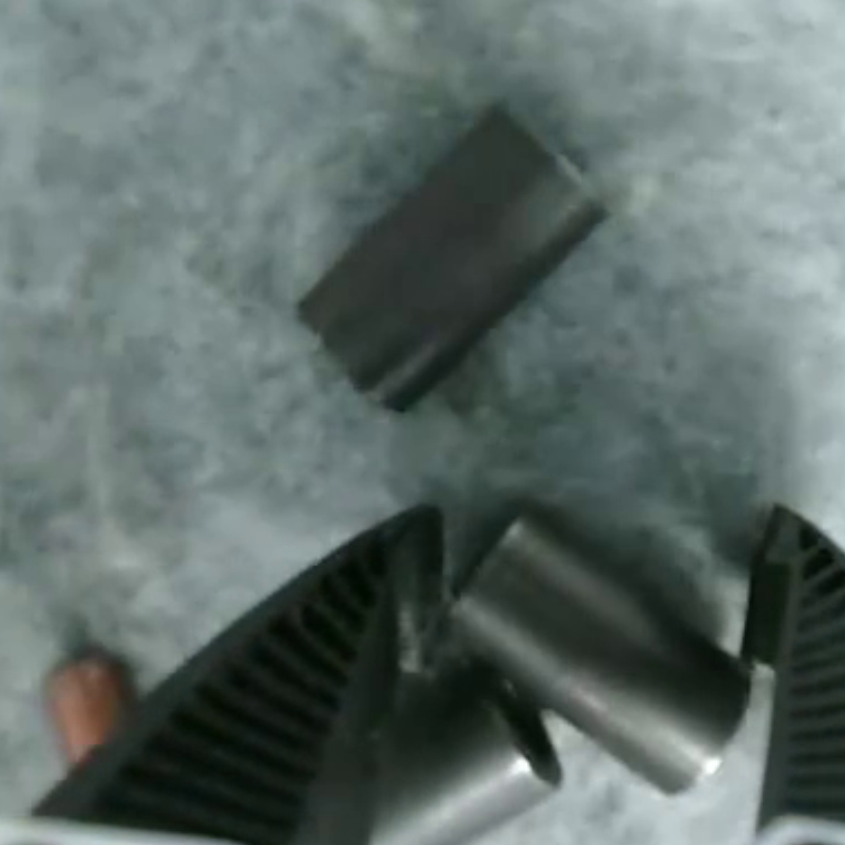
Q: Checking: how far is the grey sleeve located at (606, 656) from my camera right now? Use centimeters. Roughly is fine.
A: I'd estimate 11 cm.
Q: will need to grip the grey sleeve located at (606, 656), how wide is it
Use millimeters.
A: I'd estimate 15 mm.
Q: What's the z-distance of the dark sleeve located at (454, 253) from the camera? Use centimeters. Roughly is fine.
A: Depth: 11 cm.
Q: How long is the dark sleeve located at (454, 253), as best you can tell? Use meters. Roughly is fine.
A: I'd say 0.03 m.
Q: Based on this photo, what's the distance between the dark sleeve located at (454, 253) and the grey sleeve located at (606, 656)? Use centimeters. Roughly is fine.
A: That's roughly 5 cm.
